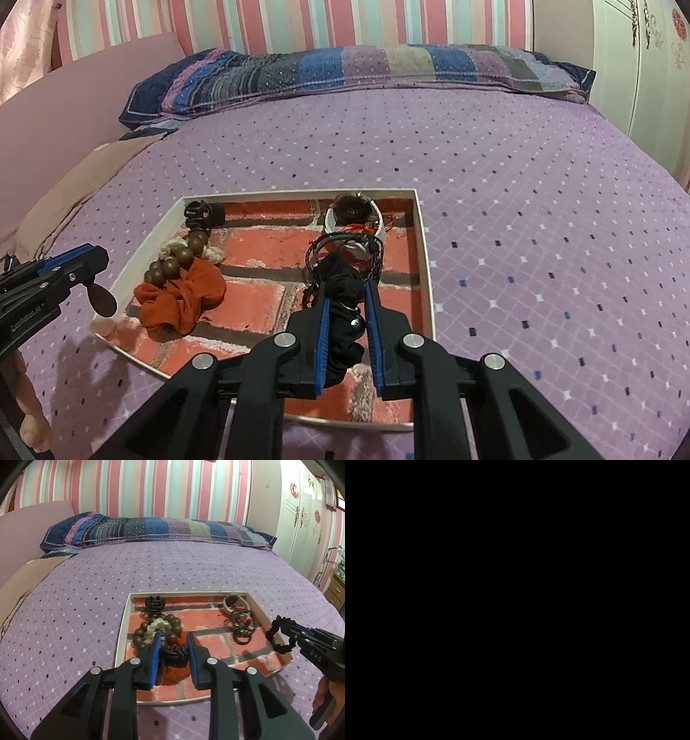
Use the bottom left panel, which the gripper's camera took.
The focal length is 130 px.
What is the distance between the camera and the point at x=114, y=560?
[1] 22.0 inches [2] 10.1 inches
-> [1] 22.0 inches
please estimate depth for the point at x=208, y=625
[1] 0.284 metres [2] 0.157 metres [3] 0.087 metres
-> [1] 0.284 metres
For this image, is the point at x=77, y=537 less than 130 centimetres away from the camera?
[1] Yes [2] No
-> [1] Yes
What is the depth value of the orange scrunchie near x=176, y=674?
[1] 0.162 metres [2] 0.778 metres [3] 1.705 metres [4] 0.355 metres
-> [1] 0.162 metres
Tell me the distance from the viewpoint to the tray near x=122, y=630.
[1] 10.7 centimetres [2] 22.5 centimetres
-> [2] 22.5 centimetres
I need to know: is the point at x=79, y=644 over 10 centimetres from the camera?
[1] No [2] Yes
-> [2] Yes
